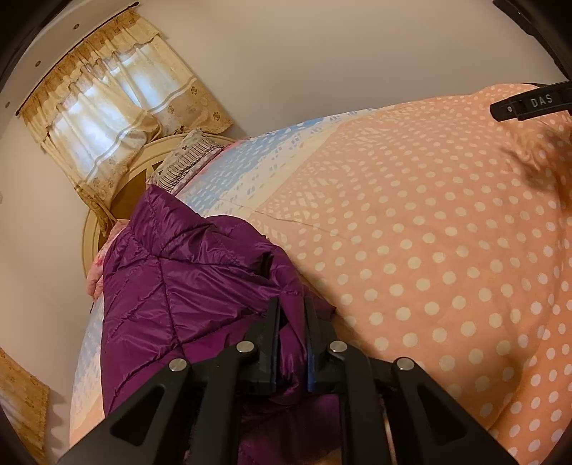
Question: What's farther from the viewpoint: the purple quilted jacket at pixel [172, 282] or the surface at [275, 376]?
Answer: the purple quilted jacket at pixel [172, 282]

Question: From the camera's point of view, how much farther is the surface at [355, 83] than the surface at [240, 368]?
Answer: approx. 104.8 cm

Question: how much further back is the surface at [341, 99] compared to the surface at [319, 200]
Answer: approx. 104.8 cm

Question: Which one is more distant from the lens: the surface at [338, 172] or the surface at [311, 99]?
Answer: the surface at [311, 99]

